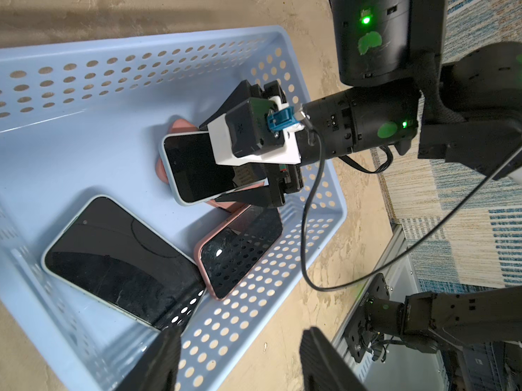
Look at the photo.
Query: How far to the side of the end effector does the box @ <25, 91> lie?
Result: Just about 147 millimetres to the left.
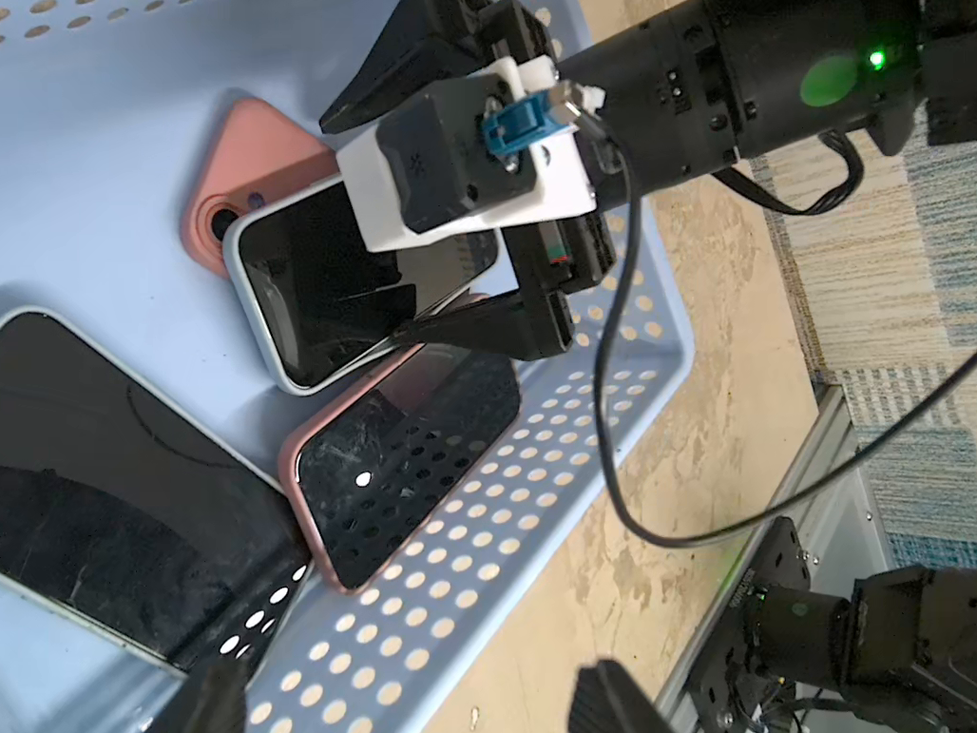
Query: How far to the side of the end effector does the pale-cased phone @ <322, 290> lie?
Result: Just about 39 millimetres to the left.
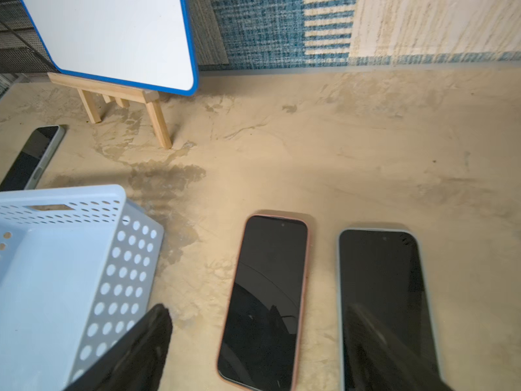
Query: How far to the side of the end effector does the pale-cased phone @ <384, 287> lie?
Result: Just about 116 millimetres to the right.
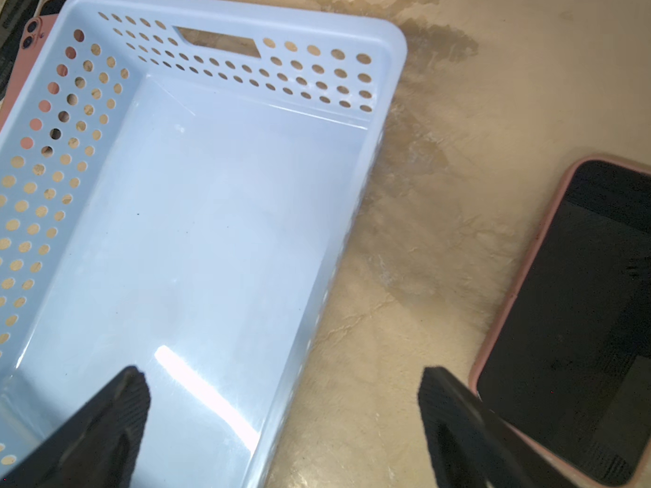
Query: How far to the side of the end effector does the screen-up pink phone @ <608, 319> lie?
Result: Just about 173 millimetres to the right.
